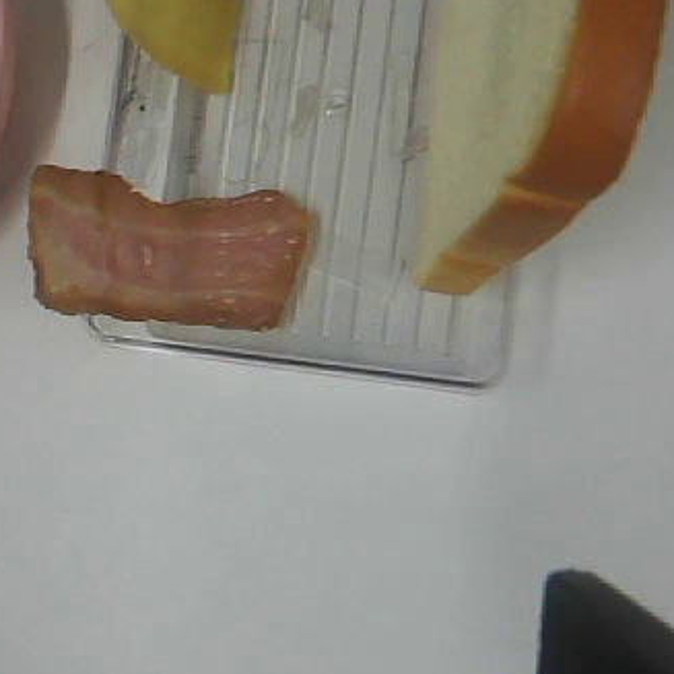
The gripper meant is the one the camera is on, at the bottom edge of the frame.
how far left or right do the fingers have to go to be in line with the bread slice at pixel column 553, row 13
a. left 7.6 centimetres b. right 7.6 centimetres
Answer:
b.
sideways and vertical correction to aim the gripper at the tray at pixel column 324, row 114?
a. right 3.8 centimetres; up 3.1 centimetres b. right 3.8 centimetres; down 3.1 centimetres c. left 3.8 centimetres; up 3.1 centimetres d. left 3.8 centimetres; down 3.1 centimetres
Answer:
a.
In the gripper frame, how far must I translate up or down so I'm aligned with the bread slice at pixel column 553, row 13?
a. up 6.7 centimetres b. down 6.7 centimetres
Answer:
a.
